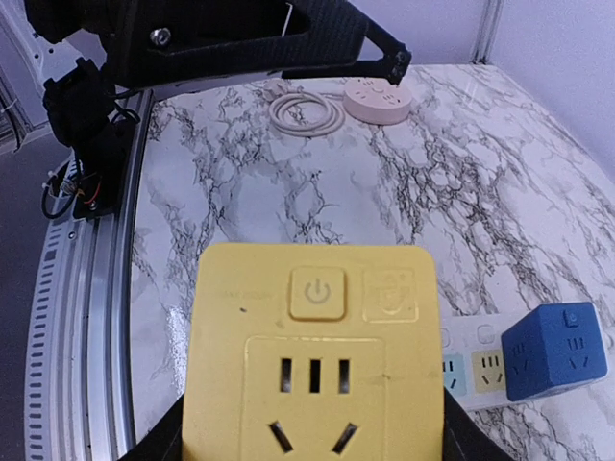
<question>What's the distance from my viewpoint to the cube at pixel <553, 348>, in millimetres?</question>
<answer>~165 mm</answer>
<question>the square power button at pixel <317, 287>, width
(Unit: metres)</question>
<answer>~0.012 m</answer>
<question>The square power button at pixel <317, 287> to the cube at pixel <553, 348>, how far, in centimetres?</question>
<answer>~19.9 cm</answer>
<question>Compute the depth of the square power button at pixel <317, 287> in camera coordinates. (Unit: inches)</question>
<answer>~2.9 in</answer>
